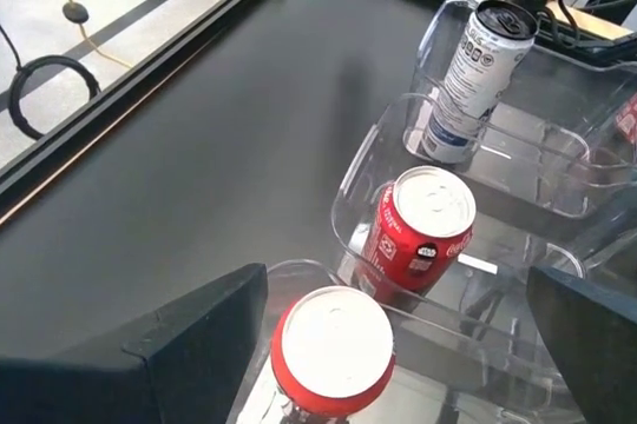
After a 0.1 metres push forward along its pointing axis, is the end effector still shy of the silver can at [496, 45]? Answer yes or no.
Yes

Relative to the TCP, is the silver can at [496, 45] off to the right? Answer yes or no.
Yes

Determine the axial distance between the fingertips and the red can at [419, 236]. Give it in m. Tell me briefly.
Roughly 0.117 metres ahead of the tips.

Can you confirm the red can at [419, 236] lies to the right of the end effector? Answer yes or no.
Yes

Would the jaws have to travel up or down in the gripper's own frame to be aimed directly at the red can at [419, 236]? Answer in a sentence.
In the tool frame, the vertical direction toward the red can at [419, 236] is down.

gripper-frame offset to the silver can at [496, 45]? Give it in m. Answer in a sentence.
The gripper should go 0.092 metres to the right, 0.080 metres up and 0.241 metres forward.

